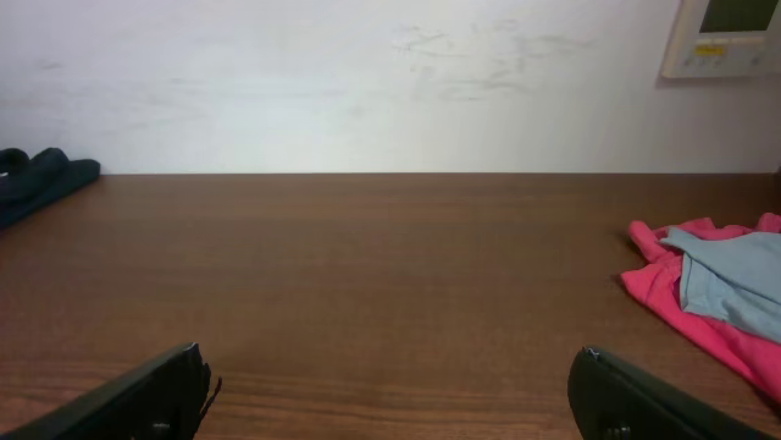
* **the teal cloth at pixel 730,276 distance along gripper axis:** 0.226 meters
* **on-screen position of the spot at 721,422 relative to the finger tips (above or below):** below
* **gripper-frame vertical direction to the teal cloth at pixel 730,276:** down
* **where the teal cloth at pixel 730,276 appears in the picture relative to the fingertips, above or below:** above
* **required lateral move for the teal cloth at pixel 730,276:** right
